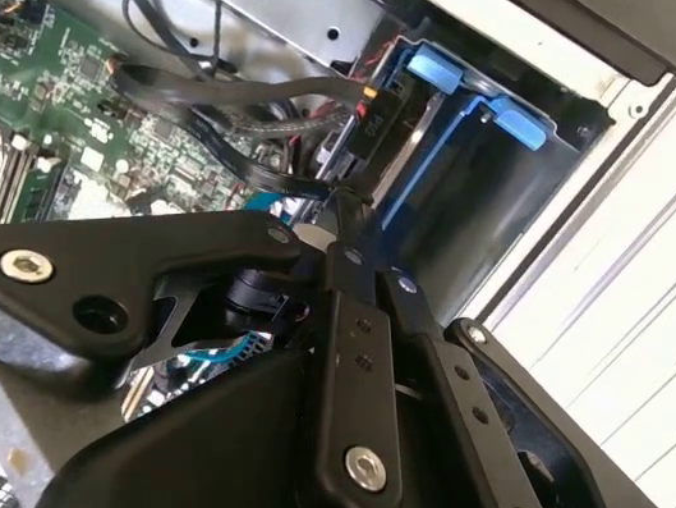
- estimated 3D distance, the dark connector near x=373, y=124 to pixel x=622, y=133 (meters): 0.07
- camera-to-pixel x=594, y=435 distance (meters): 0.36
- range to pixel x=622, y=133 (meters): 0.14
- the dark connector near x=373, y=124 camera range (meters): 0.16
